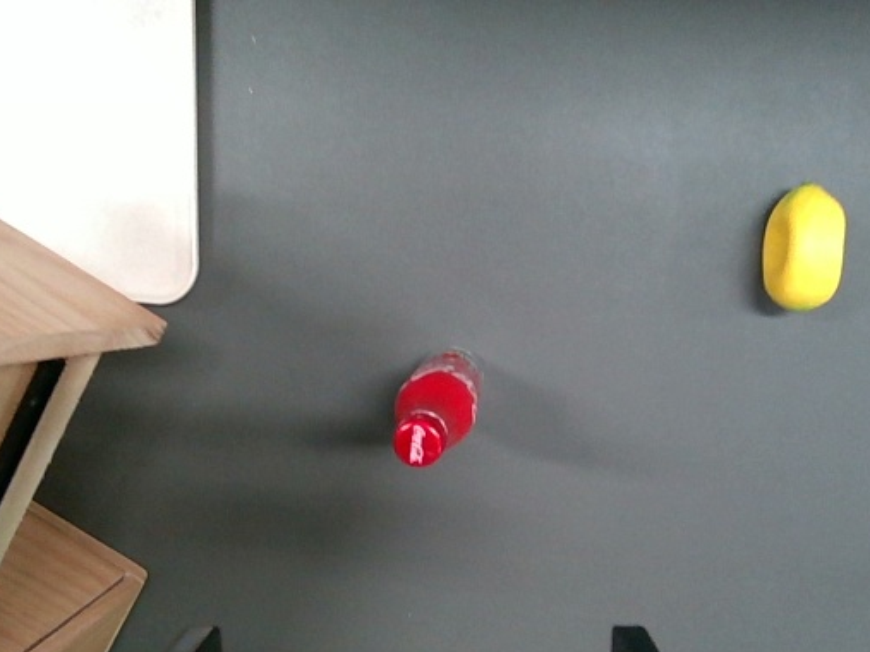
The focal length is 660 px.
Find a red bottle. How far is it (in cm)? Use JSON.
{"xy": [436, 398], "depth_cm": 39.8}
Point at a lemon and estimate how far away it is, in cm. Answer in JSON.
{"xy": [807, 223], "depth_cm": 45.0}
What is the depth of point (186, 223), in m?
0.53
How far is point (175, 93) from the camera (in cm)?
50.4
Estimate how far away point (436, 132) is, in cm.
49.7
